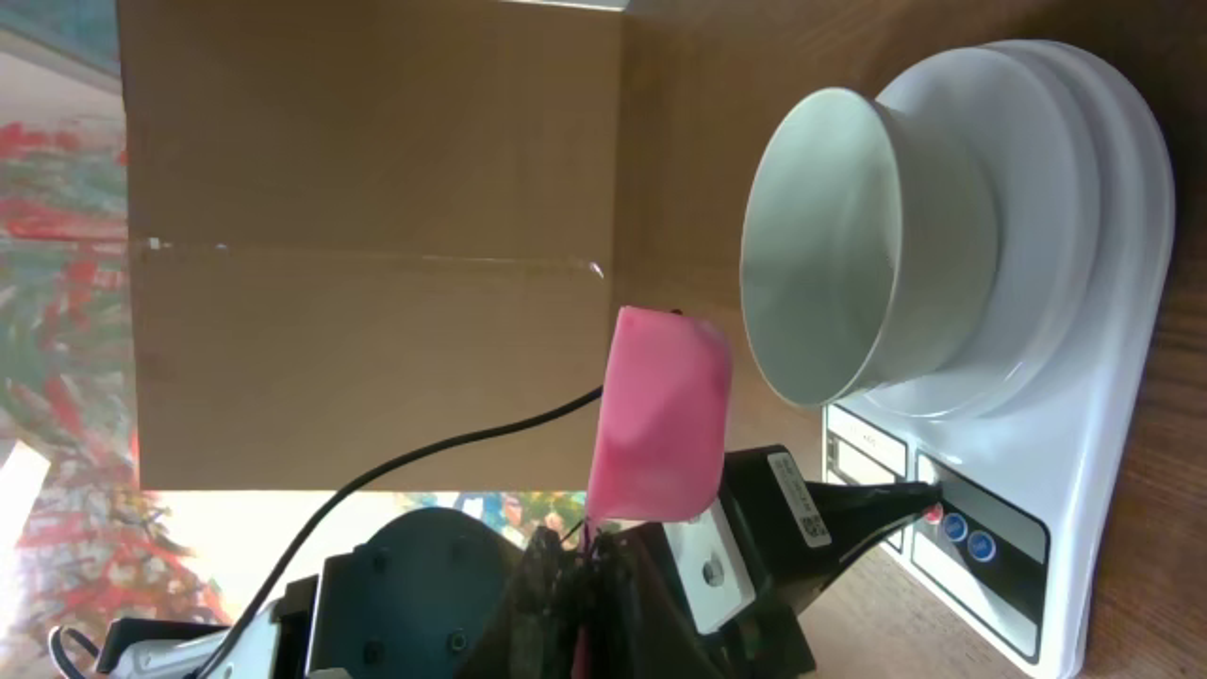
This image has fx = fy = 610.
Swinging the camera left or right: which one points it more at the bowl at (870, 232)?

Right.

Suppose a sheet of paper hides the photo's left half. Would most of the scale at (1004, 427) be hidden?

No.

